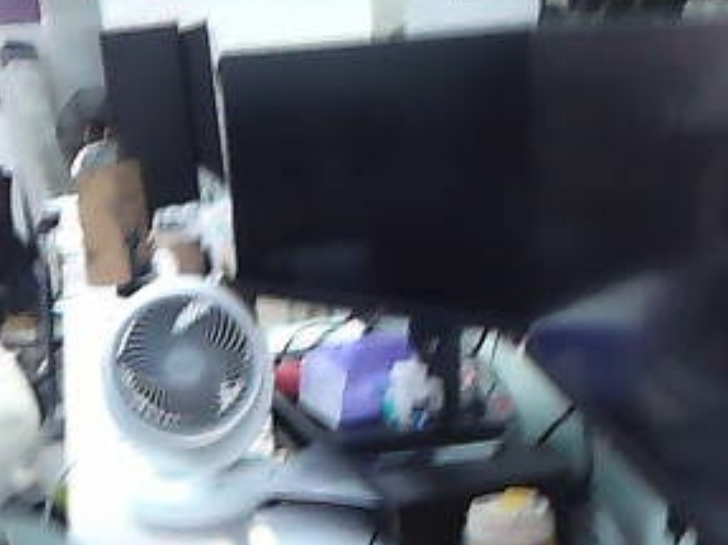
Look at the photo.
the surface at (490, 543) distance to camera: 1.16 metres
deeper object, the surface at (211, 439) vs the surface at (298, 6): The surface at (298, 6)
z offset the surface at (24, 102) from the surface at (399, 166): 3.65 metres
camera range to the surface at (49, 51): 5.14 metres
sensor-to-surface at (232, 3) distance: 5.08 metres
